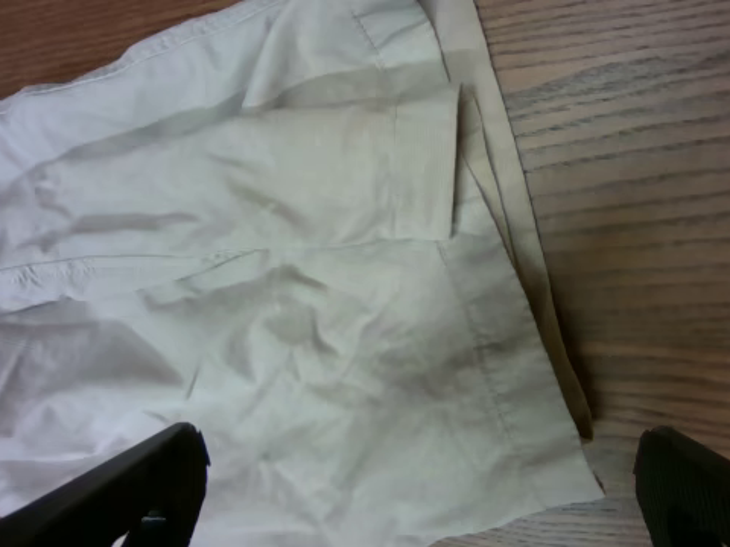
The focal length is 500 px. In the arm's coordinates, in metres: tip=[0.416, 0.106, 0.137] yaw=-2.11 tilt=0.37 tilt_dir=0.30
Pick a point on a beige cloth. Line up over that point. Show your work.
Beige cloth: at (227, 268)
Going straight down, the gripper lands at: (505, 293)
Gap right in the picture ≈ -0.151 m
Gap up in the picture ≈ 0.004 m
Picture right, in the arm's axes = (cos(yaw), sin(yaw)) = (cos(-2.11), sin(-2.11)) = (-0.513, -0.858)
Picture up, in the arm's axes = (-sin(yaw), cos(yaw)) = (0.858, -0.513)
Move = gap right * picture right + gap up * picture up = -0.151 * (-0.513, -0.858) + 0.004 * (0.858, -0.513) = (0.081, 0.128) m
Target = tip + move = (0.416, 0.106) + (0.081, 0.128) = (0.497, 0.234) m
Length of the move = sqrt(0.081^2 + 0.128^2) = 0.151 m
Lined up before moving (within 0.02 m)? 0.151 >= 0.02, so no
